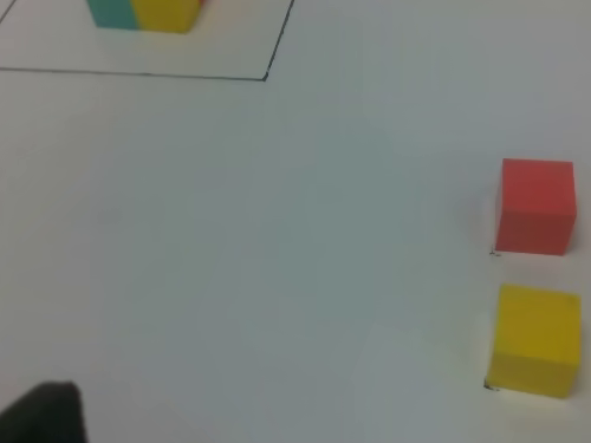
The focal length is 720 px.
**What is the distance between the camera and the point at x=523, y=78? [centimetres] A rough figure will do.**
53 centimetres

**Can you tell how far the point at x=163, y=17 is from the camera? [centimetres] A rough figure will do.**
59 centimetres

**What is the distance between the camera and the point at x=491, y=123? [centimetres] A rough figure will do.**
50 centimetres

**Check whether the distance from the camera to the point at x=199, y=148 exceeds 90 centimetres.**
no

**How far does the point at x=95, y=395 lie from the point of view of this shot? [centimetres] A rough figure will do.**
40 centimetres

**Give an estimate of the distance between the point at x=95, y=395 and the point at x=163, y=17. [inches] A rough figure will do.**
13 inches

